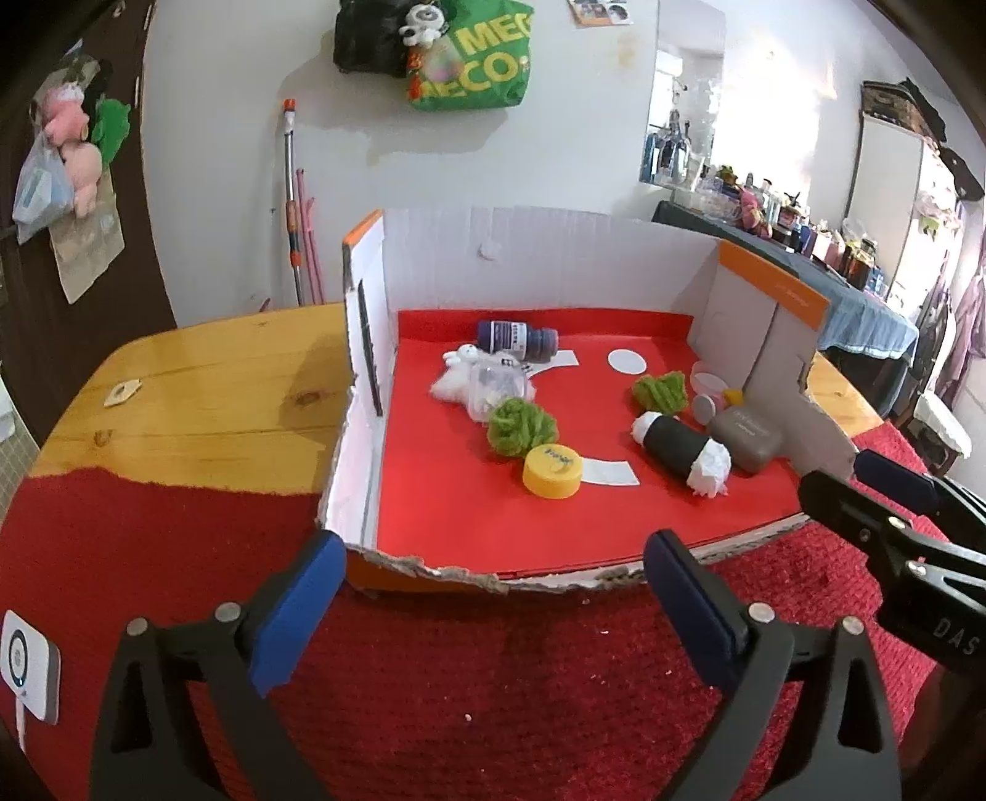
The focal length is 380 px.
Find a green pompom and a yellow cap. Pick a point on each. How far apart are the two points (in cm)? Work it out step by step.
Green pompom: pixel (522, 426), depth ≈ 18.7 cm
Yellow cap: pixel (553, 468), depth ≈ 17.8 cm
Offset in the image plane ≈ 2.5 cm
Depth offset = 18.7 - 17.8 = 0.9 cm
Straight-line distance = sqrt(offset in the image plane^2 + depth offset^2) = sqrt(2.5^2 + 0.9^2) = 2.7 cm
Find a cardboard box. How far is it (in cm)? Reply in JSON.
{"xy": [755, 326], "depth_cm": 23.1}
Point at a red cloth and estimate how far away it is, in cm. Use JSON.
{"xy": [583, 699], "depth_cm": 11.3}
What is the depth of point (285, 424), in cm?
22.1
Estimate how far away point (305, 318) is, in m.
0.333
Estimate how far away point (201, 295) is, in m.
1.029
